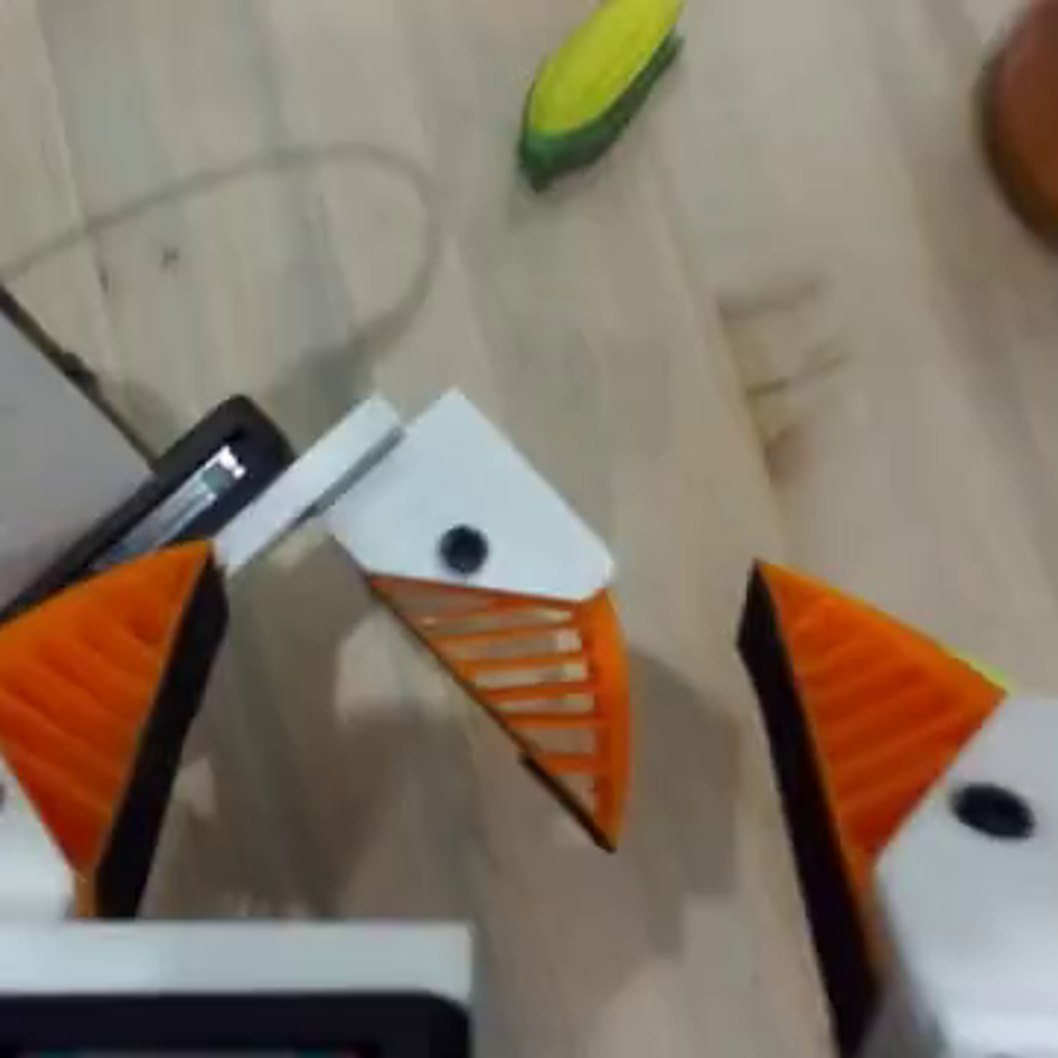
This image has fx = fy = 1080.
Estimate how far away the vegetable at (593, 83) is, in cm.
41.0
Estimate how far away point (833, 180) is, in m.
0.43
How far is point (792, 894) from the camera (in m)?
0.39
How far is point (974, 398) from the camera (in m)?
0.42
